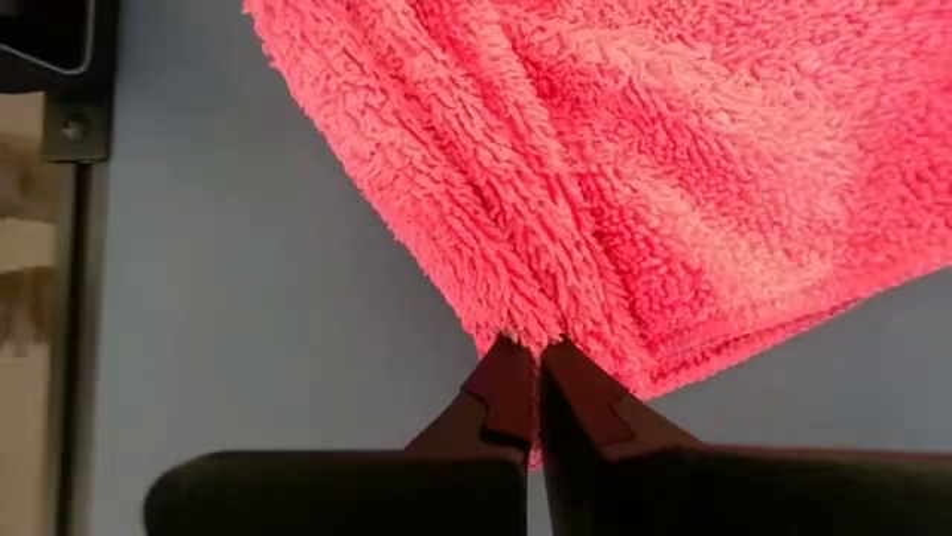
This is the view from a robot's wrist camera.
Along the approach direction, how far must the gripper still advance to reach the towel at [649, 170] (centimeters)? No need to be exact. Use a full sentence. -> Moving straight along its axis, the tool tip reaches the level of the towel at [649, 170] after 2 cm.
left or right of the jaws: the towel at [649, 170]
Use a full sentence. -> Horizontally, the towel at [649, 170] is offset from the gripper to the right.
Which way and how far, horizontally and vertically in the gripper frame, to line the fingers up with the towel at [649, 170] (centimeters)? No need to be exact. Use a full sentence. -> To line the gripper up with the towel at [649, 170] in its own frame, it should move 3 cm to the right and 4 cm up.
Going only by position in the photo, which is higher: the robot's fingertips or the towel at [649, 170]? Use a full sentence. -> In the photo, the towel at [649, 170] appears higher than the robot's fingertips.
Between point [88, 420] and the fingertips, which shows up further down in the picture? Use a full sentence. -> Point [88, 420] is further down in the picture.
